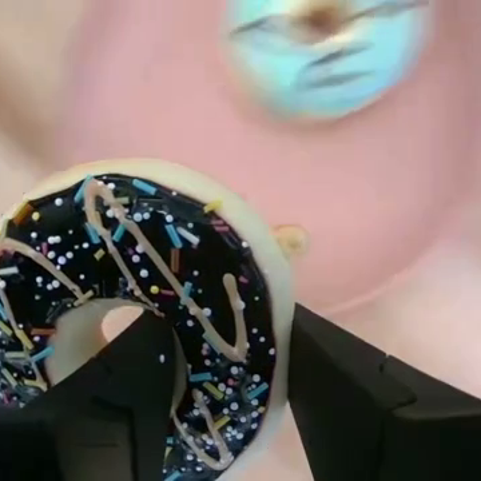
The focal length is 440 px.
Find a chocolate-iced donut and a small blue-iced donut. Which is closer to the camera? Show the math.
Chocolate-iced donut: pixel (131, 233), depth ~ 8.3 cm
Small blue-iced donut: pixel (324, 52), depth ~ 17.6 cm
Comparison: 8.3 < 17.6
Closer: chocolate-iced donut
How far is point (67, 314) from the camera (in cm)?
9.0
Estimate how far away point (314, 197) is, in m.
0.20
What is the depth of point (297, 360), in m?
0.09
